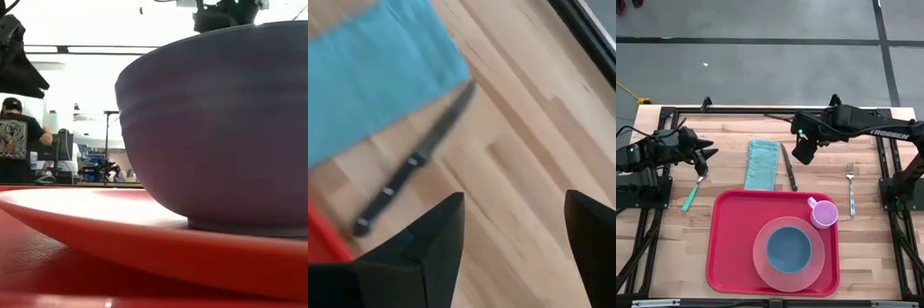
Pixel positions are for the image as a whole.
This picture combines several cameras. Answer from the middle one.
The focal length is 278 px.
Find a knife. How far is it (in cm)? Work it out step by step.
Position in the image: (410, 167)
Opposite edges: (354, 235), (475, 90)
Span in the image = sqrt((475 - 354)^2 + (235 - 90)^2) = 189 px
Physical span ≈ 20.4 cm
Distance = focal length * physical span / span in the image = 278 * 20.4 / 189 = 30.0 cm
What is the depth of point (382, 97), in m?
0.301
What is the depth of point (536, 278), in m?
0.322
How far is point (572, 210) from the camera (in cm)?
9.5
